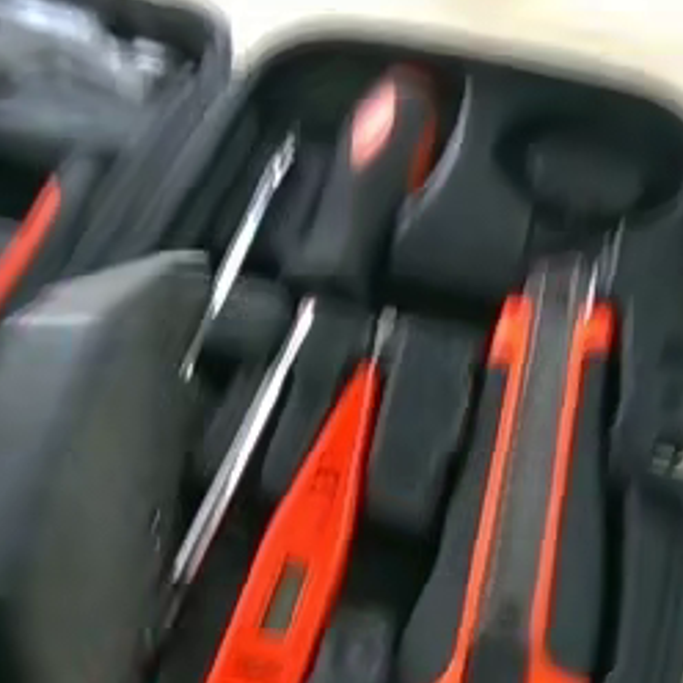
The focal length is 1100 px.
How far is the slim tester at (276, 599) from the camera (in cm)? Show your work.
Real size ≈ 1.8 cm
Edges: (243, 588), (329, 618)
Size in pixels = √((329 - 243)² + (618 - 588)²) = 91 px
Depth = focal length · real size / size in pixels = 1100 · 1.8 / 91 = 21.8 cm
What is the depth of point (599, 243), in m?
0.296
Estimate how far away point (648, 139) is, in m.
0.324
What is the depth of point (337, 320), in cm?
26.2
